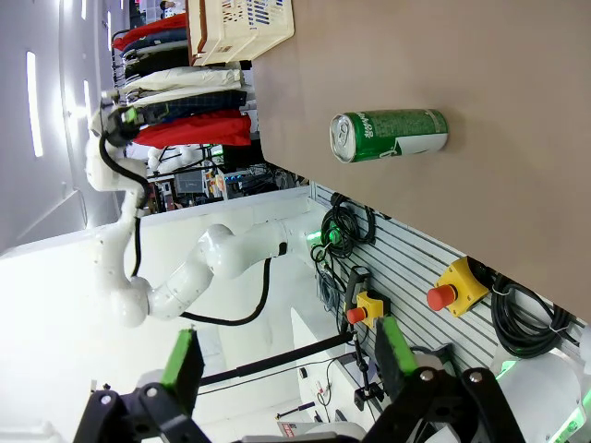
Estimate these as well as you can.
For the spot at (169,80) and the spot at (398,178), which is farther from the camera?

The spot at (169,80).

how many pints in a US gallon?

8 pints

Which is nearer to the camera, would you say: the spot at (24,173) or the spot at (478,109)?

The spot at (478,109).

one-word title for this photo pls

Workcell

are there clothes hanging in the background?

Yes, there are

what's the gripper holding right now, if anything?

Nothing, it's empty

